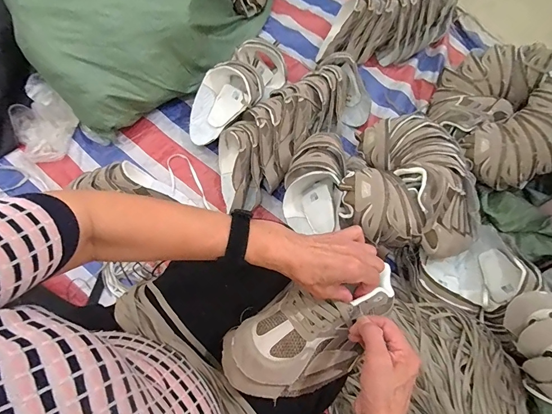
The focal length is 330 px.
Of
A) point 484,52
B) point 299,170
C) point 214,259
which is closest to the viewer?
point 214,259

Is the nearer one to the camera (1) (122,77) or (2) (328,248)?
(2) (328,248)

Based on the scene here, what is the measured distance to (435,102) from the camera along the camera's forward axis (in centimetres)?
96.4

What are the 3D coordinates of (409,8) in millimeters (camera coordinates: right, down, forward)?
(409, -606, 1013)

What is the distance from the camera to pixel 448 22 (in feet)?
3.491

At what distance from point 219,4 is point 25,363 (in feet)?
3.349

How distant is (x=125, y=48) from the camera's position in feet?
2.751

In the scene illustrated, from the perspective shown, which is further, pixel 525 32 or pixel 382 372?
pixel 525 32

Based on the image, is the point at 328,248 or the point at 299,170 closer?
the point at 328,248

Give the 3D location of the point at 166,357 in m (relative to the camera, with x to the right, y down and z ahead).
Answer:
(-0.124, 0.171, 0.376)

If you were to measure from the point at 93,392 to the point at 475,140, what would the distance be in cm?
91.3

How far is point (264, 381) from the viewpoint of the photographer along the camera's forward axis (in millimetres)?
394

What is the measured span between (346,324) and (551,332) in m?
0.360

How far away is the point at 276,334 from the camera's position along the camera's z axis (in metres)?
0.404

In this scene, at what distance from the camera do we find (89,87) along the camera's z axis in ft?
2.818

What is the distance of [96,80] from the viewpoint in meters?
0.857

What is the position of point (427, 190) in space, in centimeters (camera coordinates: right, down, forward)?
(30.6, -3.3, 67.1)

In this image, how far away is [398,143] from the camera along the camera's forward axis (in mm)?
828

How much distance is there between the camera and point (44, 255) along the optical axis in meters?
0.264

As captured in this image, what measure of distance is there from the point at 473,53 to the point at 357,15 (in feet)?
1.136

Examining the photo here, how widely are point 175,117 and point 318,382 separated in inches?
33.60

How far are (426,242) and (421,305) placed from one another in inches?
5.48

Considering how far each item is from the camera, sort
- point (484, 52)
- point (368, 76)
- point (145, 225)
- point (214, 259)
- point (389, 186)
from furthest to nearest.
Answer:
point (368, 76) > point (484, 52) > point (389, 186) > point (214, 259) > point (145, 225)
